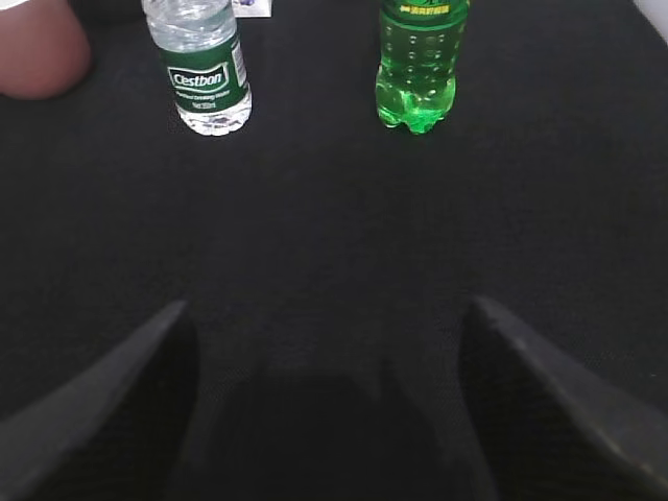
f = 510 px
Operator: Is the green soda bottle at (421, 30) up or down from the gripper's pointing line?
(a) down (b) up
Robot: b
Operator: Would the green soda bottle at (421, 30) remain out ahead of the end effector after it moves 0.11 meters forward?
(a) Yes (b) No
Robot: a
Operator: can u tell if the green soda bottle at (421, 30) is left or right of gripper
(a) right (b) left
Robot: a
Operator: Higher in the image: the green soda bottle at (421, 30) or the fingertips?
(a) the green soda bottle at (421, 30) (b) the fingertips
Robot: a
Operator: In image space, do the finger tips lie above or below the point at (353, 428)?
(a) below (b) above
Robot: b
